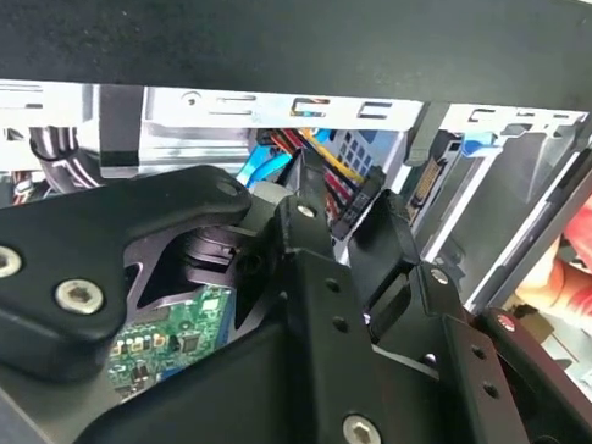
When pixel (491, 355) and the black plug @ (352, 195) are compared by camera distance, the farther is the black plug @ (352, 195).
When pixel (416, 196) and pixel (513, 112) are compared by camera distance, the farther is pixel (416, 196).
When pixel (410, 389) and pixel (211, 151) are compared by camera distance, the farther is pixel (211, 151).
When pixel (137, 306) and pixel (287, 428) are compared by camera distance, the farther is pixel (137, 306).
A straight line from pixel (287, 428) to the black plug @ (352, 195) would be 9.3 cm long.
In the real scene, pixel (513, 112) and pixel (416, 196) are separated by 5.7 cm, point to point.
In the real scene, pixel (211, 151) and pixel (410, 389) are separated by 27.2 cm, point to point.
